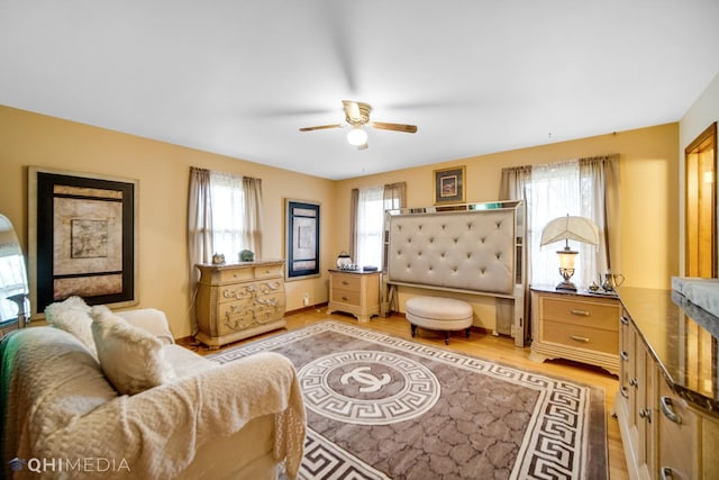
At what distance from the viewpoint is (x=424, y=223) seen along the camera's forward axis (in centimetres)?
405

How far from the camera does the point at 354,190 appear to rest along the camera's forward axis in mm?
5000

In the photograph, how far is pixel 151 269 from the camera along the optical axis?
10.3ft

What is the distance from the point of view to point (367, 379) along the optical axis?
2.46 meters

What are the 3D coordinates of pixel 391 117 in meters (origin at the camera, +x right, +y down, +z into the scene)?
(0.30, -1.14, 2.58)

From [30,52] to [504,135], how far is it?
150 inches

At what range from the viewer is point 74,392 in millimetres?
875

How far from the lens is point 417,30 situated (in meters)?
1.51

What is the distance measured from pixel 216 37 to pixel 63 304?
1.77m

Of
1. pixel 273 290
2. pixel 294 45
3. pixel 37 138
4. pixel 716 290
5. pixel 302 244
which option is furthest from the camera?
pixel 302 244

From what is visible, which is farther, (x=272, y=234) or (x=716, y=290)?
(x=272, y=234)

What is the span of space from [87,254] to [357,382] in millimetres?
2907

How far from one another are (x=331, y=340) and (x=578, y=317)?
8.52ft

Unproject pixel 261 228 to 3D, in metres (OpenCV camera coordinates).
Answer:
(-1.47, -0.17, 4.12)

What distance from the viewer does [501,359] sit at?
2.88 metres

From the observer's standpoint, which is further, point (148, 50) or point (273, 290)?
point (273, 290)

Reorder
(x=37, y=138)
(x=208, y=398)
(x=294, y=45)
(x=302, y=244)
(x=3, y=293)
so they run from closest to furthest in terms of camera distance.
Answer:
(x=208, y=398) → (x=294, y=45) → (x=3, y=293) → (x=37, y=138) → (x=302, y=244)

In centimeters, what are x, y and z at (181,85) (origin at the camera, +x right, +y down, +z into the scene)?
(-133, -115, 206)

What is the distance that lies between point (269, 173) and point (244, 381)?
372 cm

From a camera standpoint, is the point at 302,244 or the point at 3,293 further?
the point at 302,244

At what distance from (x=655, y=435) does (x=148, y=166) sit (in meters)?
4.39

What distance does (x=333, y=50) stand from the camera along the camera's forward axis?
166 centimetres

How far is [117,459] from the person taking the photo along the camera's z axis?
785mm
